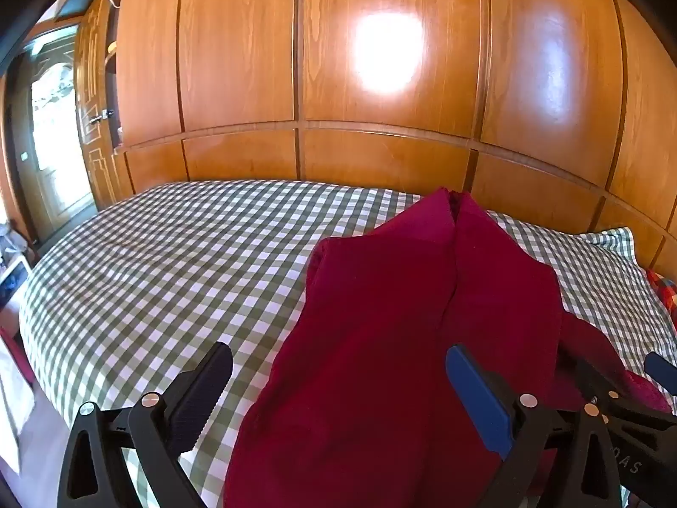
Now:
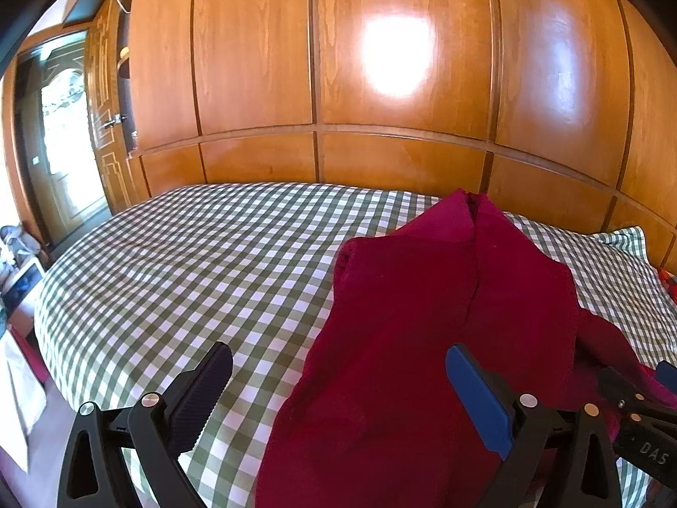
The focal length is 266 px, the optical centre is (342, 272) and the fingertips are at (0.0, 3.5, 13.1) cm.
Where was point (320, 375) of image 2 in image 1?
[289, 379]
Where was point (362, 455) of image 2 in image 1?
[328, 463]
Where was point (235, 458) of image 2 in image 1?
[205, 462]
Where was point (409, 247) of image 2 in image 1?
[386, 246]
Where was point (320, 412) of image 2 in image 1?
[287, 418]
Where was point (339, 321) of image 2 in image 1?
[310, 323]
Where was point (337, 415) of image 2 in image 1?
[302, 422]
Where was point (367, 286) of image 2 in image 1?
[339, 288]
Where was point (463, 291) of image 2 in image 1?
[440, 293]
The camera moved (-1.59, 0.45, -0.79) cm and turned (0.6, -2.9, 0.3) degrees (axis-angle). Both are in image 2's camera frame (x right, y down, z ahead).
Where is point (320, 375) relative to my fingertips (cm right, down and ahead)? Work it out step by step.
In image 1: (289, 379)
Lens distortion: too large to triangulate
Depth ≈ 21.8 cm
Right of the camera ≈ -1.8 cm
Down from the camera ≈ 8.9 cm
From the fingertips = (right, down, depth) - fingertips = (-1.8, 8.9, 21.8) - (0.0, 3.5, 13.1) = (-1.8, 5.4, 8.7) cm
If I closed now, would that point be between the fingertips? no
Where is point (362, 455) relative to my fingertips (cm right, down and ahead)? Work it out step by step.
In image 1: (328, 463)
Lens distortion: too large to triangulate
Depth ≈ 15.5 cm
Right of the camera ≈ 1.4 cm
Down from the camera ≈ 12.9 cm
From the fingertips = (right, down, depth) - fingertips = (1.4, 12.9, 15.5) - (0.0, 3.5, 13.1) = (1.4, 9.4, 2.4) cm
If I closed now, would that point be between the fingertips? no
